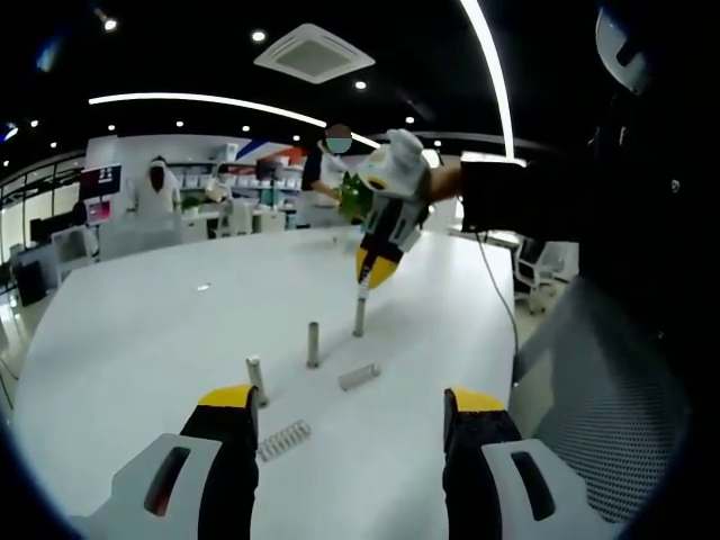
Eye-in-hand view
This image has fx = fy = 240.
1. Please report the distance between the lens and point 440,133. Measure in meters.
approx. 4.013 meters
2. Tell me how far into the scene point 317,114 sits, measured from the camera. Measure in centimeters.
approx. 386.0 centimeters
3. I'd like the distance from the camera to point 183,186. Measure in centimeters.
approx. 343.4 centimeters
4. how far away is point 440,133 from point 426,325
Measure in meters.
approx. 5.004 meters
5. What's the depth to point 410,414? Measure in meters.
approx. 0.208 meters
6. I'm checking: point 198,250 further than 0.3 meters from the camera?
yep
